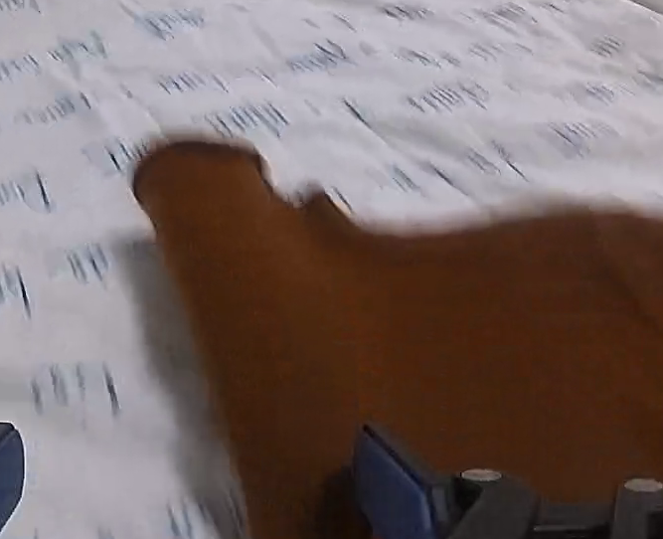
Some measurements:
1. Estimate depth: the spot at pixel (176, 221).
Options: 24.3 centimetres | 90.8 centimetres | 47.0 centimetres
24.3 centimetres
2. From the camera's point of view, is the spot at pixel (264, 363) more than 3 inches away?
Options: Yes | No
Yes
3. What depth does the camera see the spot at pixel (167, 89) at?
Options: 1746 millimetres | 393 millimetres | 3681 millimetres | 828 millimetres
393 millimetres
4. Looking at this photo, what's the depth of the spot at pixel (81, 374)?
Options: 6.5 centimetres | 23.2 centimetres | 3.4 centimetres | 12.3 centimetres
23.2 centimetres
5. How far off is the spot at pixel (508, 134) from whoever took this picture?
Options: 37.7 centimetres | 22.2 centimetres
37.7 centimetres
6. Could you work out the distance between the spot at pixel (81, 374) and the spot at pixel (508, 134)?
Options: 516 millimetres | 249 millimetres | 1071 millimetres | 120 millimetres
249 millimetres
